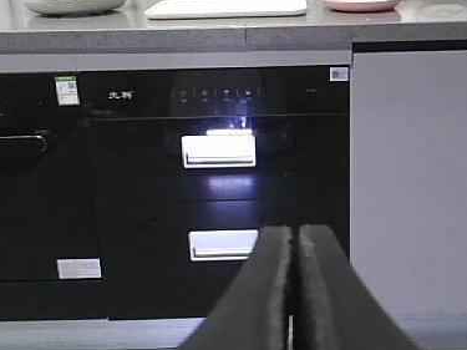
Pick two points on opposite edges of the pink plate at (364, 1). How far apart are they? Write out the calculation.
Physical size ≈ 17.1 cm
Edges: (324, 1), (397, 1)
Size in pixels = 397 − 324 = 73 px
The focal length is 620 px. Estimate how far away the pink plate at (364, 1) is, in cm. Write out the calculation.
Depth = focal length × physical size / size in pixels = 620 × 17.1 / 73 = 145.2 cm
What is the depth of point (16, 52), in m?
1.305
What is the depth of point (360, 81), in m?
1.328
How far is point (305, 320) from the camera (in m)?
0.093
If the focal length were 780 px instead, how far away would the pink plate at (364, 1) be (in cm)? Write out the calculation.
Depth = focal length × physical size / size in pixels = 780 × 17.1 / 73 = 182.7 cm
